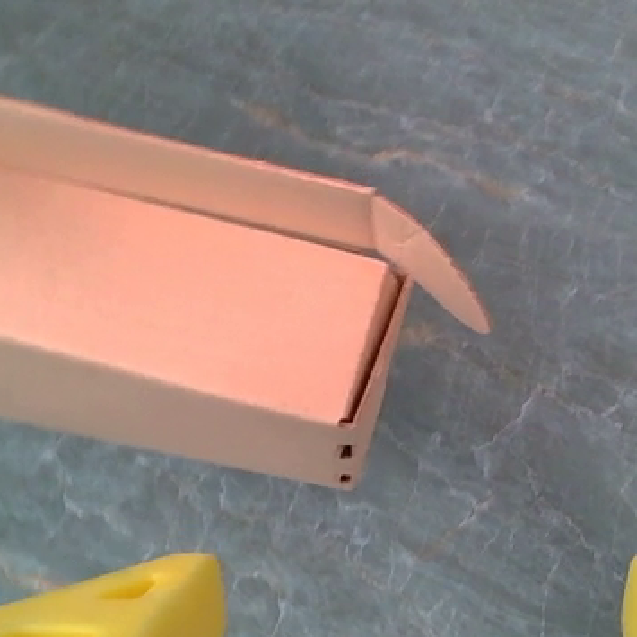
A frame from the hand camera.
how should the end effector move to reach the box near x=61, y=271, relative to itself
0.077 meters left / 0.017 meters up / 0.070 meters forward
